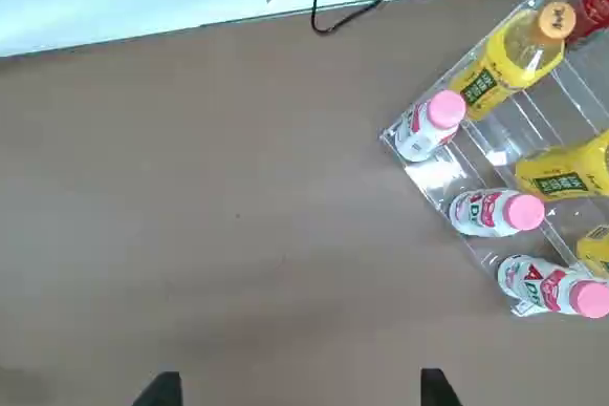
In normalised coordinates running from -1 at the right edge to +1 at the left edge, is the pink cap at (590, 297)'s horizontal coordinate positive or negative? Answer: negative
In the picture, is moving to the bottle at (492, 212) from the centre a move away from or towards the right edge? Answer: towards
A curtain drawn across the picture starting from the left side would cover which first, the pink cap at (590, 297) or the bottle at (492, 212)? Answer: the bottle
Suppose the image is rotated 180 degrees. Which of the pink cap at (590, 297) or the bottle at (492, 212) would end up nearer the bottom edge? Answer: the bottle
